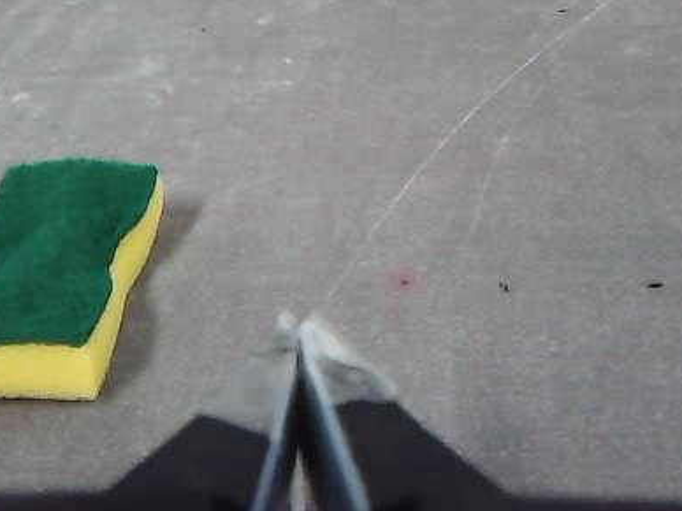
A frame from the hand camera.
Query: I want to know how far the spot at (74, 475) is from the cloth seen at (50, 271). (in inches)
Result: 2.7 in
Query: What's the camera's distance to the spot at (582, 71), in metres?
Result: 0.419 m
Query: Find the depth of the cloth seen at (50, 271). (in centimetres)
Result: 27.5 cm
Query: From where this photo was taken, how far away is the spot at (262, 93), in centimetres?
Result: 42.7 cm
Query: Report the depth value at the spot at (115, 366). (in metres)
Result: 0.283 m
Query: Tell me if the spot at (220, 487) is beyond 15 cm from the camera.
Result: No
